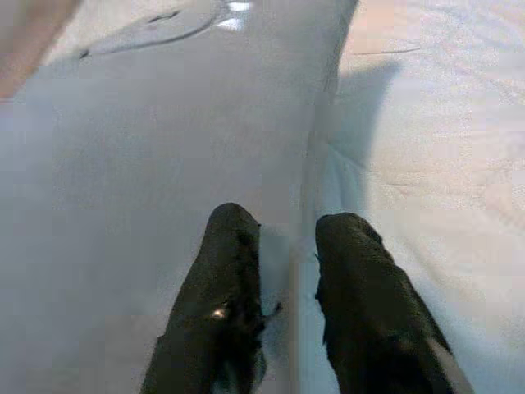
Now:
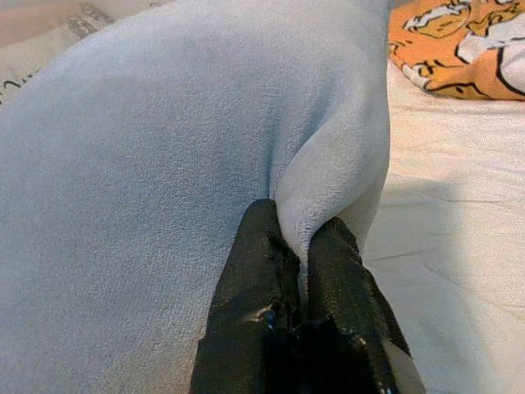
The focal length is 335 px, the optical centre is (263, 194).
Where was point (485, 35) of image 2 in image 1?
out of view
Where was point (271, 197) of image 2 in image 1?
moved
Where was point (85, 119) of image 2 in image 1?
out of view
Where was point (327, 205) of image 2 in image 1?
moved
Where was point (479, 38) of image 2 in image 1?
out of view
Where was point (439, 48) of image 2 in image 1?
out of view
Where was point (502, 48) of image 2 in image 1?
out of view
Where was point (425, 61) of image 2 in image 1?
out of view
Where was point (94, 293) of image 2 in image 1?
out of view
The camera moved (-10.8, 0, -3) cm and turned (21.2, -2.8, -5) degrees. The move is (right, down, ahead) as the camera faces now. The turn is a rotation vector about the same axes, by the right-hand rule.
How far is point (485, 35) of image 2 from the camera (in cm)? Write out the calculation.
Match in image 1: out of view, so can't triangulate
Depth by eye ≈ 58.7 cm
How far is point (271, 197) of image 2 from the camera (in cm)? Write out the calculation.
Match in image 1: it moved, so can't triangulate
Depth by eye ≈ 9.6 cm
